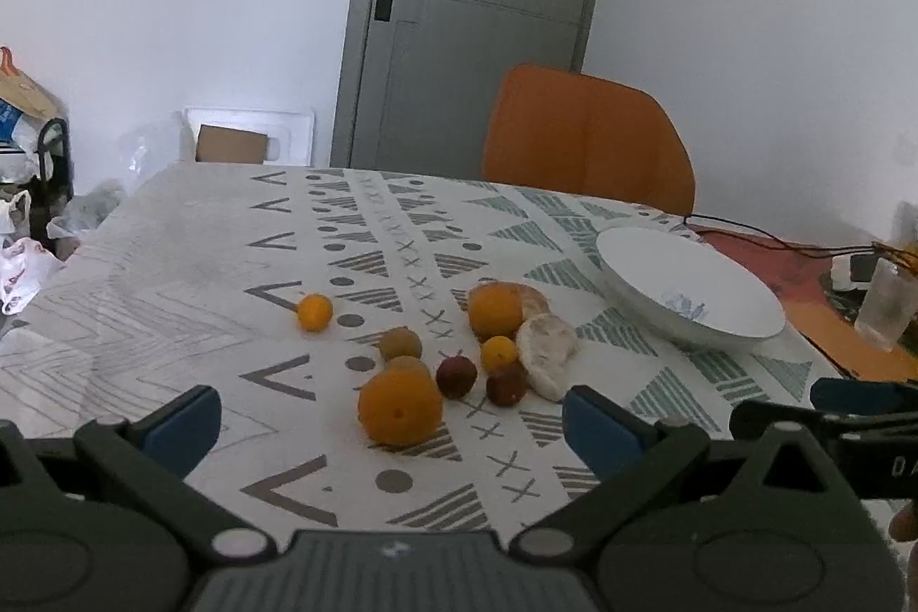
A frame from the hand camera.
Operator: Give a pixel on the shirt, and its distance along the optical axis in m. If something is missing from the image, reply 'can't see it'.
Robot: can't see it
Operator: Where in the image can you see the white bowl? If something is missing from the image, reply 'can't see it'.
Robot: x=684, y=290
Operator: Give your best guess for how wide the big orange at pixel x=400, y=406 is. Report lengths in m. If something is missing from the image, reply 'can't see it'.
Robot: 0.044 meters
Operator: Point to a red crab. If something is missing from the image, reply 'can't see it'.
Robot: can't see it
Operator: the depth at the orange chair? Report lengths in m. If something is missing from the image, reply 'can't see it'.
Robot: 0.970 meters
